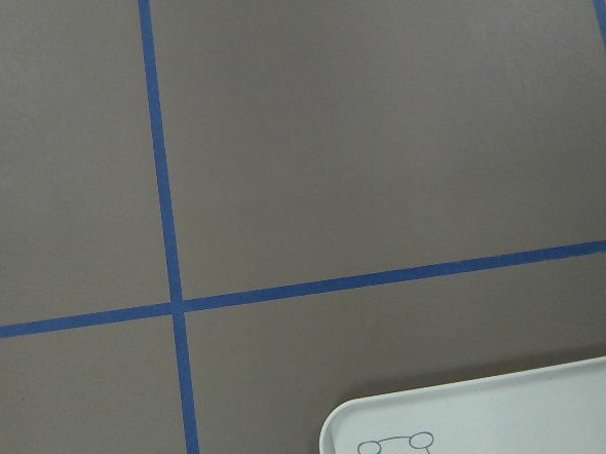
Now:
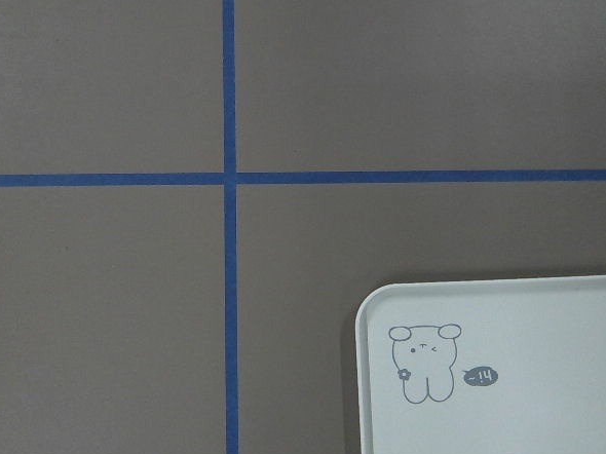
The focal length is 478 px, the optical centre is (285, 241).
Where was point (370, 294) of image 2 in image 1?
[331, 412]
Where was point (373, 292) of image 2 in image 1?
[334, 410]
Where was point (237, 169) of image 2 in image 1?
[184, 297]
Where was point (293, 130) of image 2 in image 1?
[235, 250]
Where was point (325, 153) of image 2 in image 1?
[269, 269]
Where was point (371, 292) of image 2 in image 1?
[332, 410]
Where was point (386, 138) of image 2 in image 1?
[329, 245]
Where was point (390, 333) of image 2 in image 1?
[359, 449]
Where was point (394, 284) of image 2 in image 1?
[355, 399]
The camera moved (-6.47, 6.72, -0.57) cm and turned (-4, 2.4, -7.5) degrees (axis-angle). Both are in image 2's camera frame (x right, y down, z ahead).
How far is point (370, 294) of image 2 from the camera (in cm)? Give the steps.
Same point in image 1: (331, 412)
Lens distortion: small
Without the rotation = (331, 412) rotated by (4, -2.4, 7.5) degrees = (290, 378)
Parallax in y = 378 - 294 = 84 px
Pixels from centre = 378 - 241 = 137 px
Depth = (focal length × move down - pixels from centre × move ahead) / parallax = (478 × 6.72 - 137 × (-0.57)) / 84 = (3212.16 - (-78.09)) / 84 = 3290.25 / 84 = 39.2 cm
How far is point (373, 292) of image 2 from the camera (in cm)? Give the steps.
Same point in image 1: (334, 410)
Lens distortion: small
Without the rotation = (334, 410) rotated by (4, -2.4, 7.5) degrees = (293, 377)
Parallax in y = 377 - 292 = 85 px
Pixels from centre = 377 - 241 = 136 px
Depth = (focal length × move down - pixels from centre × move ahead) / parallax = (478 × 6.72 - 136 × (-0.57)) / 85 = (3212.16 - (-77.52)) / 85 = 3289.68 / 85 = 38.7 cm
